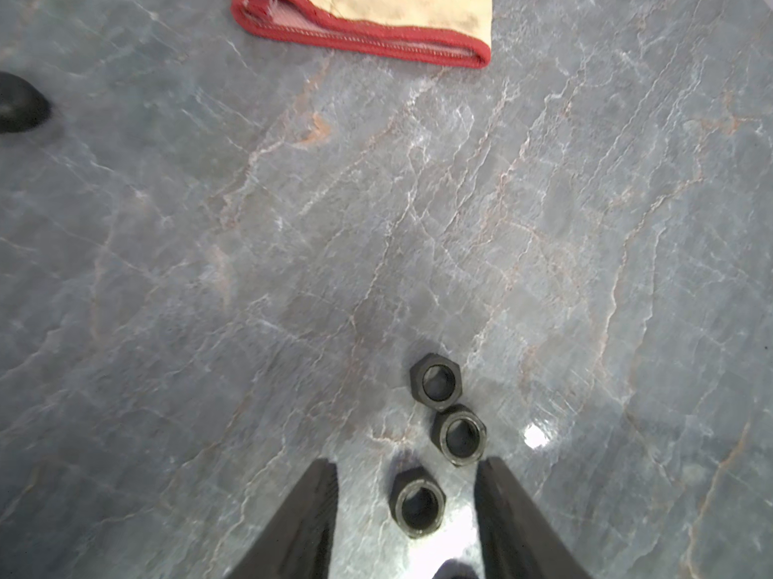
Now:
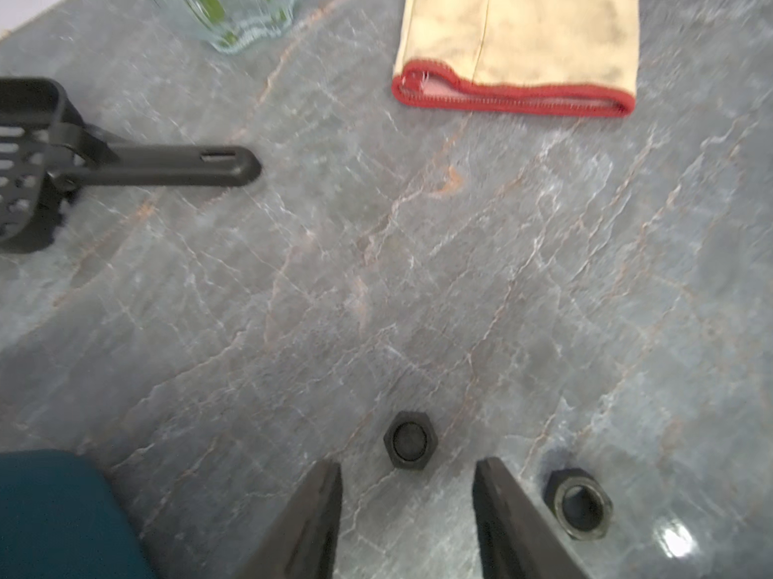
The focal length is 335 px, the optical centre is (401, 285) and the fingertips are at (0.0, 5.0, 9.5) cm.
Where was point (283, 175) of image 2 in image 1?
[88, 117]
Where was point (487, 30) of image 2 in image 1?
out of view
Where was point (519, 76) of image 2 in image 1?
[381, 14]
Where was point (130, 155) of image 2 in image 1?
out of view
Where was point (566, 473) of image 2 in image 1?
[448, 411]
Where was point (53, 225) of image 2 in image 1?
out of view
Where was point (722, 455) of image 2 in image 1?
[564, 368]
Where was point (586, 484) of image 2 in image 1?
[465, 417]
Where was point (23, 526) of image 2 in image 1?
out of view
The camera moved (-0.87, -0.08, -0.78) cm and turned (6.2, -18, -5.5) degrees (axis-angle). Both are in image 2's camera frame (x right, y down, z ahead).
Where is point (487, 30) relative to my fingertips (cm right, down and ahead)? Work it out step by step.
Same point in image 1: out of view, so can't triangulate
Estimated depth ≈ 19.0 cm
Right of the camera ≈ 4.9 cm
Down from the camera ≈ -13.6 cm
From the fingertips = (right, down, depth) − fingertips = (4.9, -13.6, 19.0) − (0.0, 5.0, 9.5) = (4.9, -18.6, 9.5) cm
If I closed now, would that point be between the fingertips? no
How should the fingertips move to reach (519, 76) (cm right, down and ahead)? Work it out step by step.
Same point in image 1: (381, 14)
Lens distortion: small, but non-square pixels can throw off triangulation
Estimated depth ≈ 18.1 cm
Right of the camera ≈ 6.4 cm
Down from the camera ≈ -10.6 cm
From the fingertips = (right, down, depth) − fingertips = (6.4, -10.6, 18.1) − (0.0, 5.0, 9.5) = (6.4, -15.6, 8.6) cm
If I closed now, would that point be between the fingertips? no
